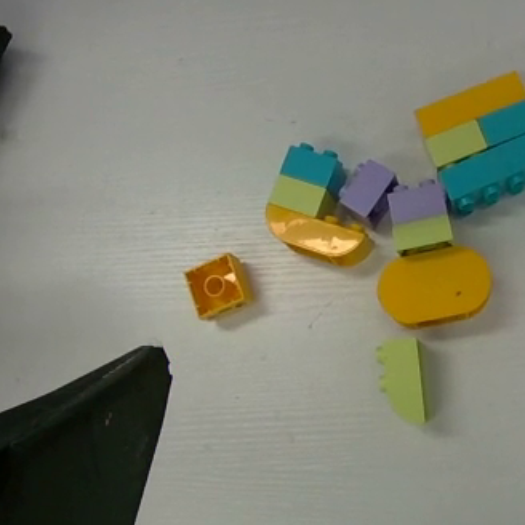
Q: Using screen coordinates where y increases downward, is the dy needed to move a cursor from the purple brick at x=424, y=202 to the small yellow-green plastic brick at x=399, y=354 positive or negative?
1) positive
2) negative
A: 1
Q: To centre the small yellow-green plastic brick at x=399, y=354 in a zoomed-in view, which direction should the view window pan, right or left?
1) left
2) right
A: 2
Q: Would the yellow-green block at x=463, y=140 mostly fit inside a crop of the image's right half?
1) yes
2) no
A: 1
